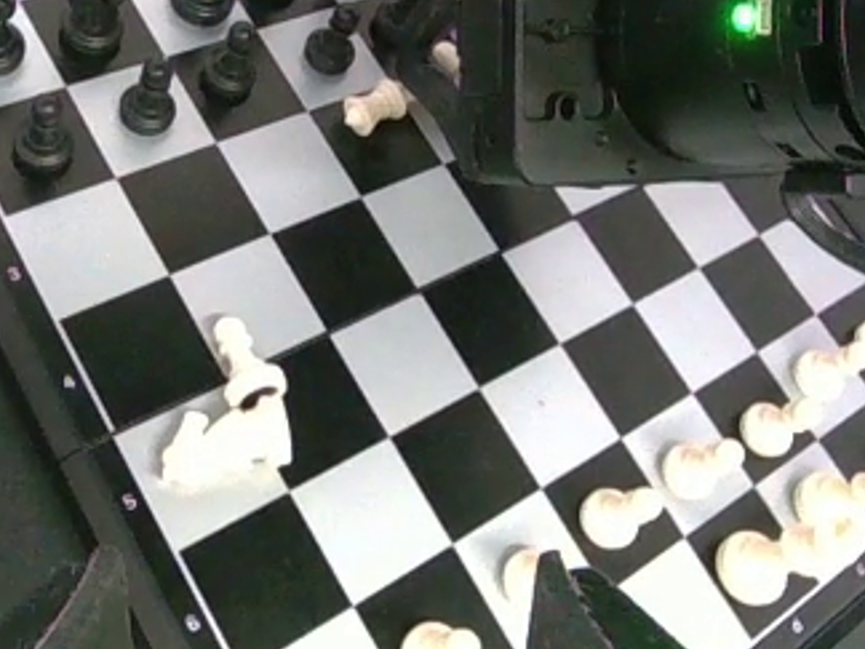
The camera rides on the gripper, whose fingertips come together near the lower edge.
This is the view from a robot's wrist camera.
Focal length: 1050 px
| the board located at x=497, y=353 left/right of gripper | Right |
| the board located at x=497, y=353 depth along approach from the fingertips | 0.185 m |
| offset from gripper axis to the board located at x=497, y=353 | 0.045 m to the right, 0.081 m down |
